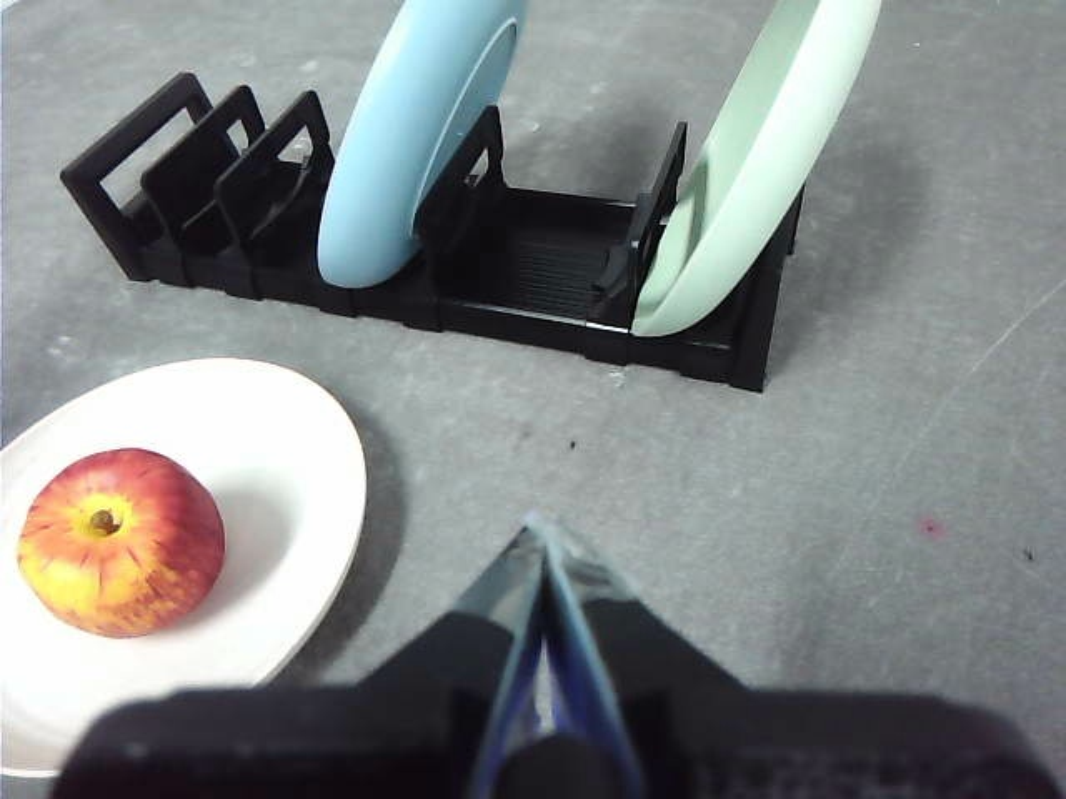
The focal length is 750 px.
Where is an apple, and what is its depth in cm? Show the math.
Position in the image: (124, 540)
Endpoints: (55, 476), (188, 609)
Span in pixels = sqrt((188 - 55)^2 + (609 - 476)^2) = 188 px
True span: about 7.3 cm
Depth = focal length * true span / span in pixels = 750 * 7.3 / 188 = 29.1 cm
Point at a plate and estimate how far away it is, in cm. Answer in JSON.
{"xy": [272, 445], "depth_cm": 37.2}
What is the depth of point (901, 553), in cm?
31.0
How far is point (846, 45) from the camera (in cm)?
24.8
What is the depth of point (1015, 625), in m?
0.287
